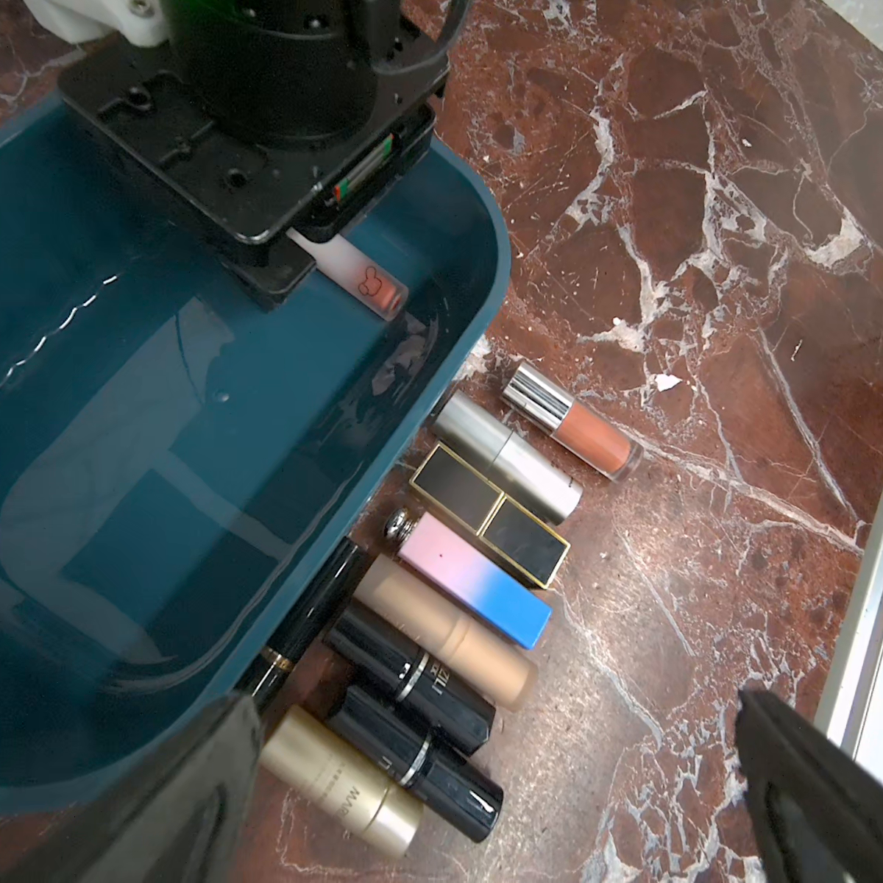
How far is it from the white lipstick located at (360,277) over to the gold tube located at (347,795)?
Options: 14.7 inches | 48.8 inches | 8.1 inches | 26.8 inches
8.1 inches
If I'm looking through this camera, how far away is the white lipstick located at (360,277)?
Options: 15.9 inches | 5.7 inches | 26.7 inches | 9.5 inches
9.5 inches
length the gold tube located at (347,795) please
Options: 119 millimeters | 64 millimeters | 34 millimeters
64 millimeters
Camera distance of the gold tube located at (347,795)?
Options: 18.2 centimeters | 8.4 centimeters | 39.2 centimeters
18.2 centimeters
